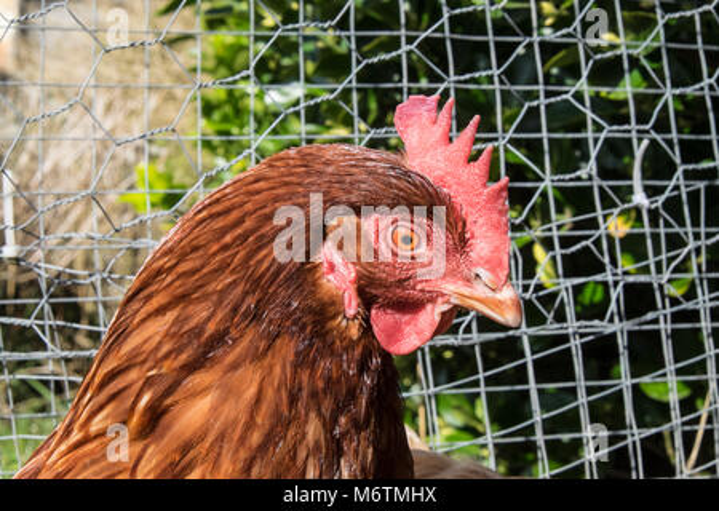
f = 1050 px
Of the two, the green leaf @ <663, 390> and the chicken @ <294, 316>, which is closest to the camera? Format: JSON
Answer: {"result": "chicken"}
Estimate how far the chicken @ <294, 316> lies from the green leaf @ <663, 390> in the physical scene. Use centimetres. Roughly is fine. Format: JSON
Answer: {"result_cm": 33}
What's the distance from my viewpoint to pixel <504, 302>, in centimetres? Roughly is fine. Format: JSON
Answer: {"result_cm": 34}
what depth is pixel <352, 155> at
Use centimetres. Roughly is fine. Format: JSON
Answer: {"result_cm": 34}
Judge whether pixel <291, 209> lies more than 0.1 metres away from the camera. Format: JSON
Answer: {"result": true}
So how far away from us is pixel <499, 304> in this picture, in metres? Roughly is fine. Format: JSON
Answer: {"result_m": 0.34}
